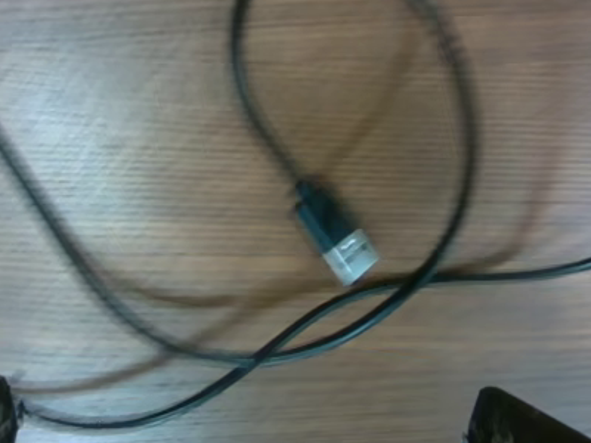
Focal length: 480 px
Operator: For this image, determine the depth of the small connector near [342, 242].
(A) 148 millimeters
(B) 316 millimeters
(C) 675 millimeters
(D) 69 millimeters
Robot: A
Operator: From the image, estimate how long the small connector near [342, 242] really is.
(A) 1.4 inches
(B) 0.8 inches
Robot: A
